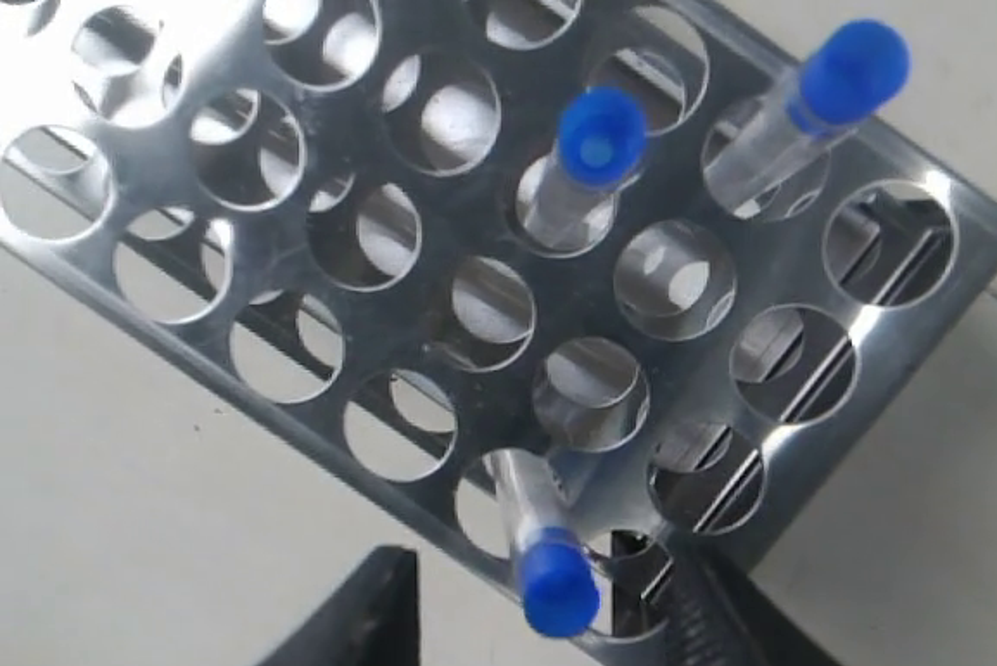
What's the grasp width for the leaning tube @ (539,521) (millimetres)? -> It's about 11 mm across.
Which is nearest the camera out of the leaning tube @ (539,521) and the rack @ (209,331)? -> Closer: the leaning tube
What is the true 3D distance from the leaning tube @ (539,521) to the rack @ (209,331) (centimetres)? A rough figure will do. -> Roughly 7 cm.
